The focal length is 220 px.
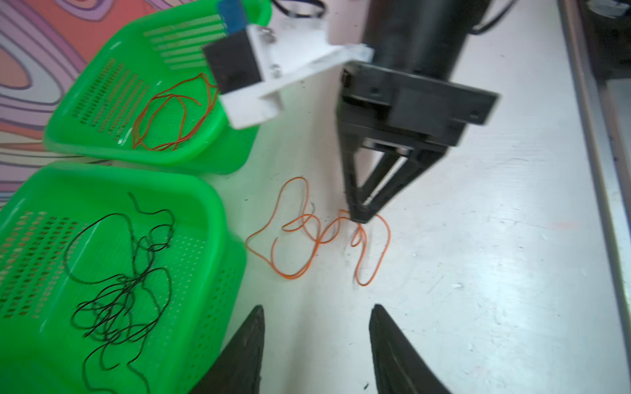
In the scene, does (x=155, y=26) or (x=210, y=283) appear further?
(x=155, y=26)

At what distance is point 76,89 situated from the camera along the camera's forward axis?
0.390 m

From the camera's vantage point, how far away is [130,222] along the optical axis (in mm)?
350

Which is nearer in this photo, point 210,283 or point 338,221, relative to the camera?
point 210,283

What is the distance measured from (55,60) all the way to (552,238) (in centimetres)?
75.0

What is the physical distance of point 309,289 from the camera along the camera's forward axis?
9.22 inches

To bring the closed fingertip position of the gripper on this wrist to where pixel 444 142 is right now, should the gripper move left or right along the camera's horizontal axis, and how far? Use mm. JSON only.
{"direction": "right", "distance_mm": 69}

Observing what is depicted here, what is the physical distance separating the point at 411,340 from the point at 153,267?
1.077 ft

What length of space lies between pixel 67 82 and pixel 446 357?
2.279 ft

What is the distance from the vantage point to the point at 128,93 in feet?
1.461

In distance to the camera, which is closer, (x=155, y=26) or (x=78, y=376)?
(x=78, y=376)

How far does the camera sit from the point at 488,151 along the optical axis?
23.0 cm

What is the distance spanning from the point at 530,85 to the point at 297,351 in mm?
360

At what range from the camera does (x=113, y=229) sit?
35.5 cm

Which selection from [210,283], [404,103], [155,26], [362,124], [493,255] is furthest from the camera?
[155,26]

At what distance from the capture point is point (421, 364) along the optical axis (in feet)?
0.208

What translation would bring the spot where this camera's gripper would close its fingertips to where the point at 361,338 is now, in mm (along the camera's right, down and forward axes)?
(42, 75, 110)

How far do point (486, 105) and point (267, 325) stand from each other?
0.251 meters

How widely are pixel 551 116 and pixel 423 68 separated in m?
0.216

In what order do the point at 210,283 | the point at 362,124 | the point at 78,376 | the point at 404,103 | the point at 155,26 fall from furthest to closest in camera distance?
the point at 155,26 → the point at 78,376 → the point at 210,283 → the point at 362,124 → the point at 404,103

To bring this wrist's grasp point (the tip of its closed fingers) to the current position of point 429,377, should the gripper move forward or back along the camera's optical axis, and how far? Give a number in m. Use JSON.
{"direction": "back", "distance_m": 0.034}

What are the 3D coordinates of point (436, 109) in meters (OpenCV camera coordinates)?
(0.055, -0.036, 0.101)

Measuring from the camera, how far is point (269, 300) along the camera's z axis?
0.796 ft

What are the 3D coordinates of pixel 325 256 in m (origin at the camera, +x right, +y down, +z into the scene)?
(0.009, 0.065, 0.241)

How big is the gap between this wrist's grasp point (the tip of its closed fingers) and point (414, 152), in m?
0.101

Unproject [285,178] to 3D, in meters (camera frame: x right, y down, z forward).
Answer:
(-0.042, -0.019, 0.296)

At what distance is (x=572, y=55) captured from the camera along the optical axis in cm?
23.9
